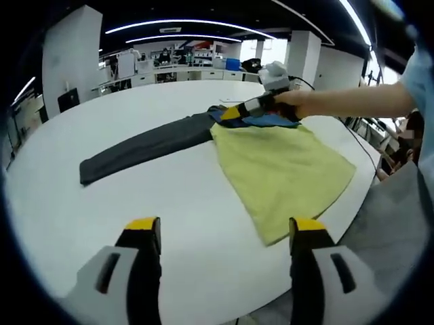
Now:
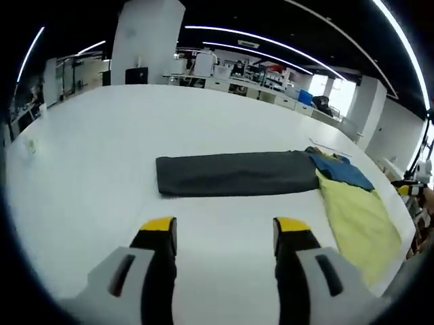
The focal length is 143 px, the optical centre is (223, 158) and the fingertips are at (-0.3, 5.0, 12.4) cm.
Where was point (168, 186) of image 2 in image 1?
[87, 177]
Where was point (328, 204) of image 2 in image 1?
[219, 150]
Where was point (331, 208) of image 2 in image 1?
[222, 153]
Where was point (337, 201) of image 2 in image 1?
[232, 145]
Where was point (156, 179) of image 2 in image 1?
[80, 176]
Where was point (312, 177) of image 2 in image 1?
[204, 131]
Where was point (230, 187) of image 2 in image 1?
[129, 161]
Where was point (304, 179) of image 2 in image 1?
[192, 136]
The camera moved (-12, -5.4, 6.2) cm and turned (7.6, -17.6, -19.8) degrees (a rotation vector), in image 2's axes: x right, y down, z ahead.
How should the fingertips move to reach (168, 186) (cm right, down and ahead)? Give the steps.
Same point in image 1: (87, 177)
Lens distortion: too large to triangulate
Depth ≈ 19.0 cm
Right of the camera ≈ -7.8 cm
Down from the camera ≈ 3.9 cm
Offset = (right, down, depth) - fingertips = (-7.8, 3.9, 19.0) - (-0.3, 5.0, 12.4) = (-7.5, -1.1, 6.6) cm
Between the fingers? no
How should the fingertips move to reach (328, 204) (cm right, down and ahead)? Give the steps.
Same point in image 1: (219, 150)
Lens distortion: too large to triangulate
Depth ≈ 20.7 cm
Right of the camera ≈ 20.0 cm
Down from the camera ≈ 8.6 cm
Offset = (right, down, depth) - fingertips = (20.0, 8.6, 20.7) - (-0.3, 5.0, 12.4) = (20.3, 3.6, 8.3) cm
Between the fingers? no
